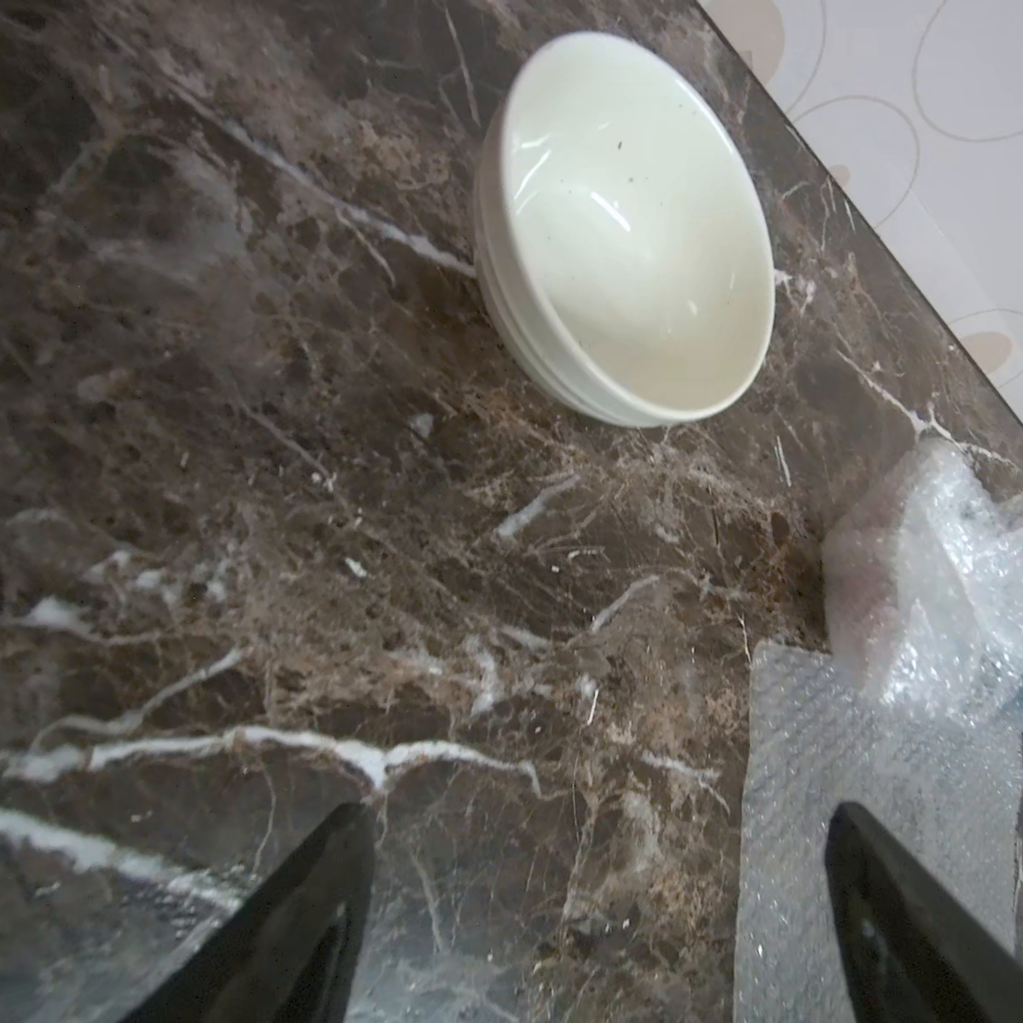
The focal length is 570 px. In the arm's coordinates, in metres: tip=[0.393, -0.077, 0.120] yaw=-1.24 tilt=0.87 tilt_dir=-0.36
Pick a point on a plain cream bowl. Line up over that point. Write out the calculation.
Plain cream bowl: pixel (625, 271)
Going straight down, the gripper lands at: (392, 731)
Error right in the image ≈ 0.078 m
Error up in the image ≈ 0.162 m
Image right, in the arm's axes = (cos(yaw), sin(yaw)) = (cos(-1.24), sin(-1.24)) = (0.325, -0.946)
Image up, in the arm's axes = (-sin(yaw), cos(yaw)) = (0.946, 0.325)
Move = error right · image right + error up · image up = 0.078 · (0.325, -0.946) + 0.162 · (0.946, 0.325) = (0.179, -0.021) m
New position = tip + move = (0.393, -0.077) + (0.179, -0.021) = (0.572, -0.098) m
Length of the move = √(0.179² + (-0.021)²) = 0.180 m
Lined up before moving (within 0.02 m)? 0.180 ≥ 0.02, so no
